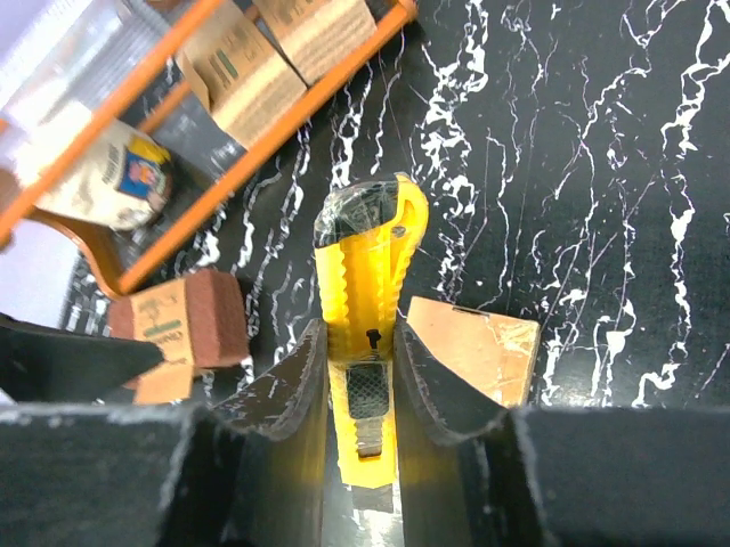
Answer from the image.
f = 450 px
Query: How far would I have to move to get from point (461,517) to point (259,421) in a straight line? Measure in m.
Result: 0.036 m
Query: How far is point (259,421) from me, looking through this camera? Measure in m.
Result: 0.074 m
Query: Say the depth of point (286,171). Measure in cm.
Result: 52.2 cm
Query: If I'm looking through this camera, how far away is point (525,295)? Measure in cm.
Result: 39.9 cm
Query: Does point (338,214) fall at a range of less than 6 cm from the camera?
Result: No
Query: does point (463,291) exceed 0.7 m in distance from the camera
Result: No
